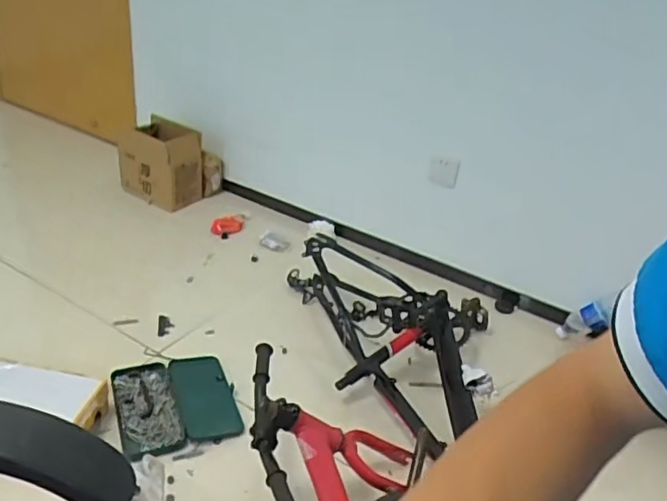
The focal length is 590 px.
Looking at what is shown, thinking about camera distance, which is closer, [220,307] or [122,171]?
[220,307]

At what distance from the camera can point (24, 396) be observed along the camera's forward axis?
1.22 metres

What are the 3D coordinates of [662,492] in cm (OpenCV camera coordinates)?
(26.2, 19.2, 46.7)

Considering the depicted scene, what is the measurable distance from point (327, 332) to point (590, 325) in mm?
718

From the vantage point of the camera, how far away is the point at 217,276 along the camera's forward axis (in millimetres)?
1710

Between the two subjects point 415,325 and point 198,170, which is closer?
point 415,325

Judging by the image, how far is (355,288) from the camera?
5.183 ft

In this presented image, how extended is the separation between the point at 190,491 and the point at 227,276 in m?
0.70

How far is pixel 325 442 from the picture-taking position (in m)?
1.01

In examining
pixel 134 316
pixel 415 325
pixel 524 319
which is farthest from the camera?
pixel 524 319

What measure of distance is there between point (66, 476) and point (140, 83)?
175.4 centimetres

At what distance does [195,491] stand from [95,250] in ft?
2.90

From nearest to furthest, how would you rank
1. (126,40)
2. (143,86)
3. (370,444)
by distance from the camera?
(370,444)
(143,86)
(126,40)

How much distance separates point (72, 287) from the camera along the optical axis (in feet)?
5.21

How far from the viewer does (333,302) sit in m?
1.53

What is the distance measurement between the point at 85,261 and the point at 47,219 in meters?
0.23

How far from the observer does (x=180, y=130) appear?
81.66 inches

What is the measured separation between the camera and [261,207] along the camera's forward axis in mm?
2023

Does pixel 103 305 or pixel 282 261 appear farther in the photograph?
pixel 282 261

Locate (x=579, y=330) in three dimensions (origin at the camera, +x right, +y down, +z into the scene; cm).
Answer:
(68.7, 22.4, 164.1)

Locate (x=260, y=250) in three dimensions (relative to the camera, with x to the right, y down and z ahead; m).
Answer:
(-0.226, 0.001, 1.823)

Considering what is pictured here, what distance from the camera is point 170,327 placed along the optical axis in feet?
4.87

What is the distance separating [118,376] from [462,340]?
2.720 feet
